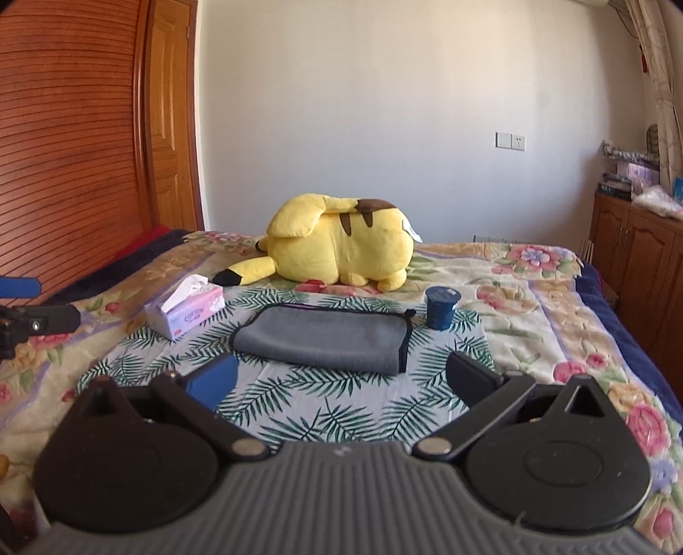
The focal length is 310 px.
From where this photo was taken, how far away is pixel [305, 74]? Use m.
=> Close to 1.492 metres.
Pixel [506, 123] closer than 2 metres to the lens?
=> yes
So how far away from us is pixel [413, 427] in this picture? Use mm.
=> 358 millimetres from the camera.
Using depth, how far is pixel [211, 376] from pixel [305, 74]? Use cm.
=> Around 183.2 centimetres, point to point.
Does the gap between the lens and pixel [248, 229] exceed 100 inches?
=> no
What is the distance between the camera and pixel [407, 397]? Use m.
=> Close to 0.409 metres.
